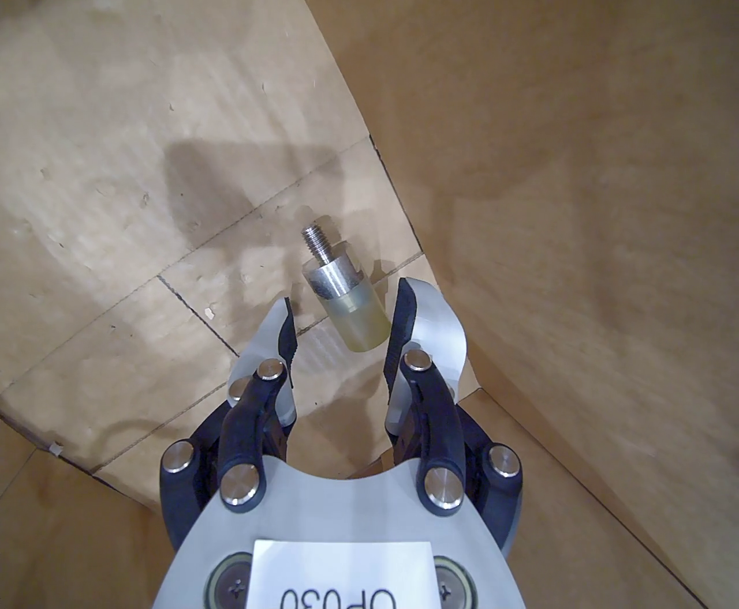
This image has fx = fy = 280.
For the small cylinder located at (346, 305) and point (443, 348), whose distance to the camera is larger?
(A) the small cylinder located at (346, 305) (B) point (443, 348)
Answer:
A
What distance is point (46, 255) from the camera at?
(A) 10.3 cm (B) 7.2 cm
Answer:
A
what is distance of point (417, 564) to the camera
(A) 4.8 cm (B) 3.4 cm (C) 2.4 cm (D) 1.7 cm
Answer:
A
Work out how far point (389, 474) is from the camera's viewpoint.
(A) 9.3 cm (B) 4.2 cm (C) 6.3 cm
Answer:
C
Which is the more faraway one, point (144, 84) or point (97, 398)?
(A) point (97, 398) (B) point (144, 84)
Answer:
A
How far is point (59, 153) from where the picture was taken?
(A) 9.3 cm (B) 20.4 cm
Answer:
A
